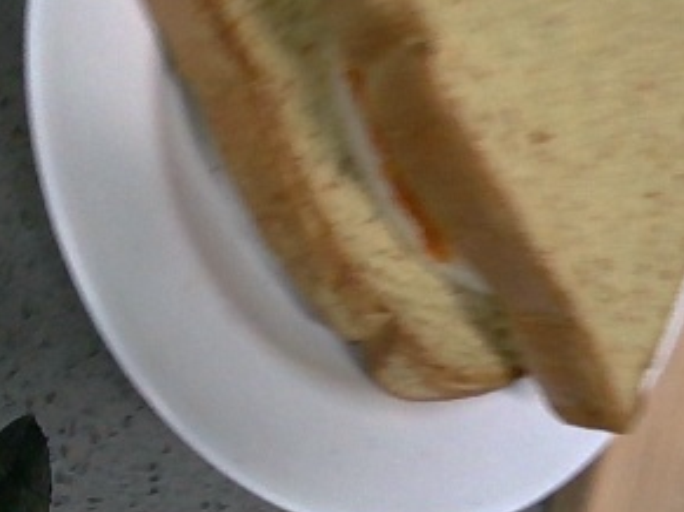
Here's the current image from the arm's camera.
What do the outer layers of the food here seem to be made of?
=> They seem to be made of sliced bread with a brown crust.
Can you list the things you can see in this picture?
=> I can see a sandwich on a white plate, a speckled grey surface, part of a dark leaf-shaped object, and a light brown area at the lower right.
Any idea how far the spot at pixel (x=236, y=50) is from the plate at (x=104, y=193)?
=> A string stretched from the spot at pixel (x=236, y=50) to the plate at (x=104, y=193) would measure 3.5 centimeters.
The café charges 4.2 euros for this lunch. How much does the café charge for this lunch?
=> The café charges 4.2 euros for it.
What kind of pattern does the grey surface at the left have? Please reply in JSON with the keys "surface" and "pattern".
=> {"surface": "grey", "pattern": "dark speckles"}
